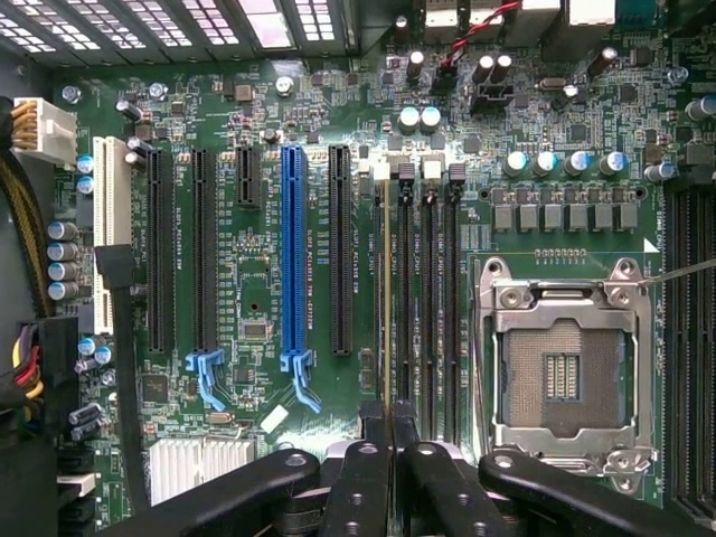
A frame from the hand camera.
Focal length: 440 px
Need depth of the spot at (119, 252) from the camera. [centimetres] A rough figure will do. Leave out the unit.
18

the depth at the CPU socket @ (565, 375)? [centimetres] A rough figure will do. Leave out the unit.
19

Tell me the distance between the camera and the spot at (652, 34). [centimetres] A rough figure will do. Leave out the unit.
19

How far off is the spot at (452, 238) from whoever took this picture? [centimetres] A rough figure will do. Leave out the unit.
19

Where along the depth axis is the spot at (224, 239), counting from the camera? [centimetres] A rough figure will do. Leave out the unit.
20

